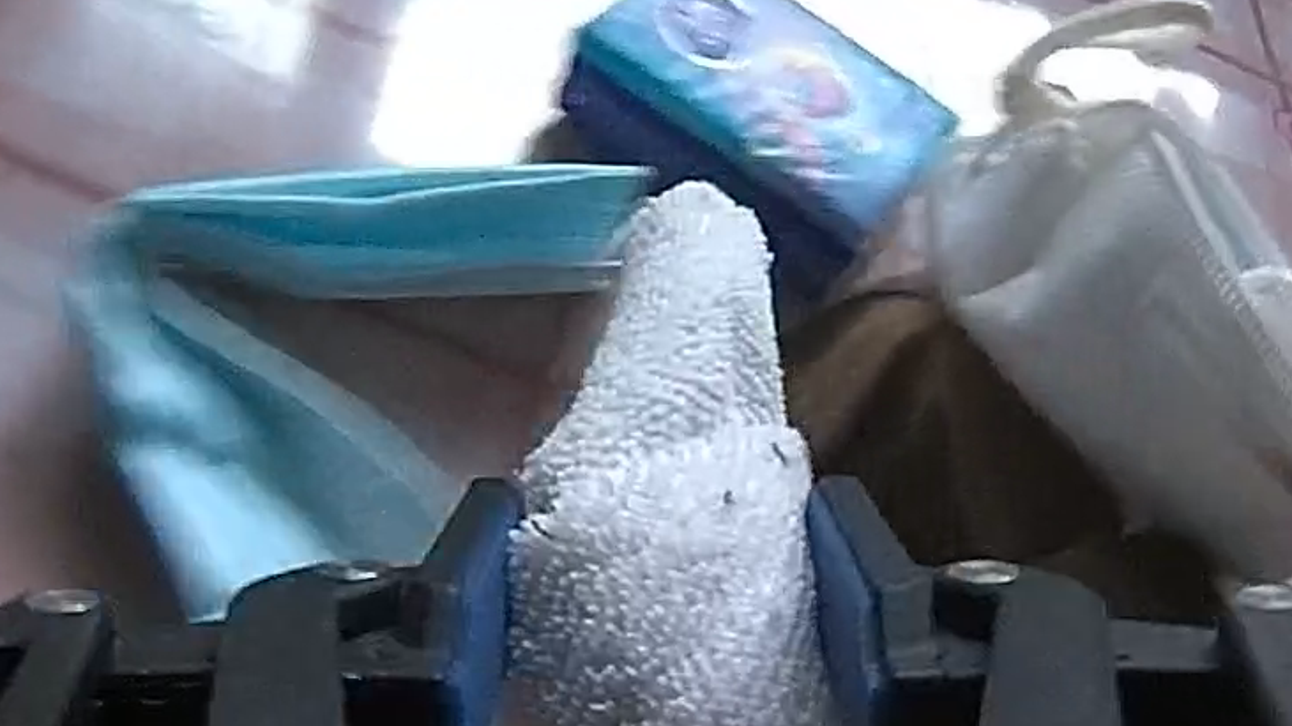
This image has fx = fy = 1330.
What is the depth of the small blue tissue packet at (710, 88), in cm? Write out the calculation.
Physical size ≈ 6.6 cm
Edges: (602, 15), (891, 211)
Size in pixels = √((891 - 602)² + (211 - 15)²) = 349 px
Distance = focal length × physical size / size in pixels = 1330 × 6.6 / 349 = 25.2 cm
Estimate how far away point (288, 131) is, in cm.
23.7
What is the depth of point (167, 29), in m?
0.24
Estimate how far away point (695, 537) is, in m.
0.13
